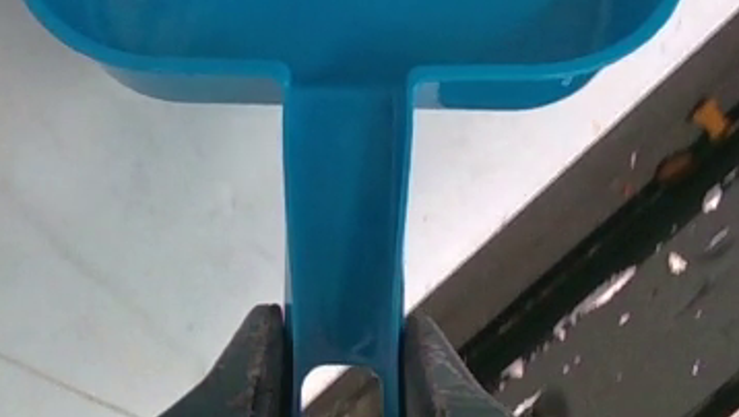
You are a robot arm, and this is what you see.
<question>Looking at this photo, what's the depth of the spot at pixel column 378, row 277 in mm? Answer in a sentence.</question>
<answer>The spot at pixel column 378, row 277 sits about 136 millimetres away.</answer>
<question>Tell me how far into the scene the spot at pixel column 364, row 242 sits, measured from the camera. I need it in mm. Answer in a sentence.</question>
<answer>I'd say 136 millimetres.</answer>
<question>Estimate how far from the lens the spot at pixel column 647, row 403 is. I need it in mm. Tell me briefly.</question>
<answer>Looks like 222 millimetres.</answer>
